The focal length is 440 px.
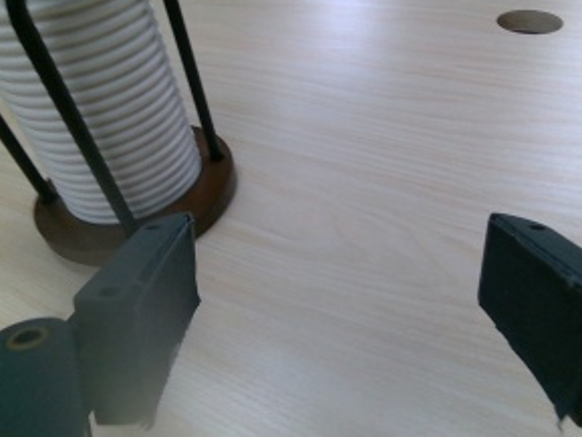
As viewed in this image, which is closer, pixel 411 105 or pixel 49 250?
pixel 49 250

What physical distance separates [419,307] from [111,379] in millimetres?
134

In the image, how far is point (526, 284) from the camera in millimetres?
82

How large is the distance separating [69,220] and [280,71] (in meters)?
0.189

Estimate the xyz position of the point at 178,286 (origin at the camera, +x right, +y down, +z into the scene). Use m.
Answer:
(-0.022, 0.014, 0.087)

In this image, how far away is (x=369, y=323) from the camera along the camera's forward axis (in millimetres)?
174

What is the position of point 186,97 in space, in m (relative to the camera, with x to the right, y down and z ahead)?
(-0.076, -0.088, 0.318)

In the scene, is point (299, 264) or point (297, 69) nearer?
point (299, 264)

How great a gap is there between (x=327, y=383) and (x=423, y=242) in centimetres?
8.0

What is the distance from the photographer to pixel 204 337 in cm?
17.8

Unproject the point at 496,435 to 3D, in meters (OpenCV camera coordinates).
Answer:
(0.067, 0.071, 0.141)

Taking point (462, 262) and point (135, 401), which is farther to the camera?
point (462, 262)

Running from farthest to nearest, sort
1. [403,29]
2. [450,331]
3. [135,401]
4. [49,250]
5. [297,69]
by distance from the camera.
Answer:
1. [403,29]
2. [297,69]
3. [49,250]
4. [450,331]
5. [135,401]

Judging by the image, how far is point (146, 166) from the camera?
0.654 feet

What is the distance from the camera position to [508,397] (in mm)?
148

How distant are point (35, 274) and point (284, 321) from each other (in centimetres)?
12.6

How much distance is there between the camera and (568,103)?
263 millimetres

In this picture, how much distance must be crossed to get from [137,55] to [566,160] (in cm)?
21.8

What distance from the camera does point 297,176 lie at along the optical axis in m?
0.242

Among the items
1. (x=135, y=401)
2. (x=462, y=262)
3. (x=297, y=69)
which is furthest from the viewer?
(x=297, y=69)

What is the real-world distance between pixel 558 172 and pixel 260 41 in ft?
0.844

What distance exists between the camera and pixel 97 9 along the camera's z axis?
0.158 metres

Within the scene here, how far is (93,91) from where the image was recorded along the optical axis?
0.562 ft
